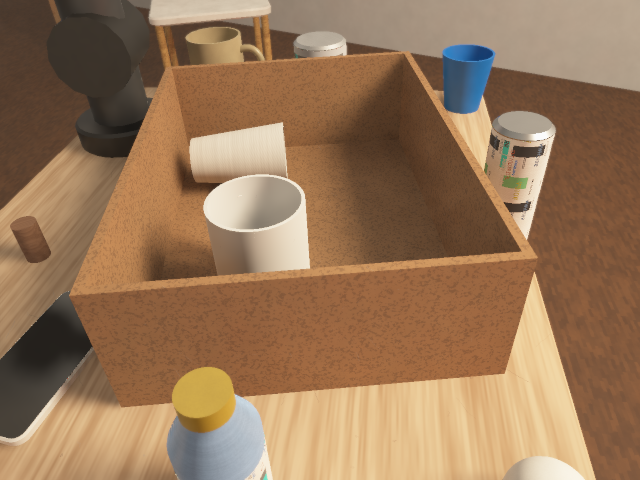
The distance between the lens and the bottle at (215, 431) is 26.2 centimeters.
The cylinder at (30, 239) has a depth from the camera of 52.7 centimeters.
A straight line from the spot at pixel (485, 384) to the cylinder at (30, 239) would be 45.1 centimeters long.
The distance from the camera to the spot at pixel (211, 109) is 67.2 centimeters.
As for the cup at (465, 76) and the can at (519, 161), the farther away is the cup.
The spot at pixel (193, 92) sits 65.7 centimeters from the camera.
The camera's distance to the spot at pixel (621, 396) is greater than its distance to the spot at pixel (485, 384) by 70.1 centimeters.
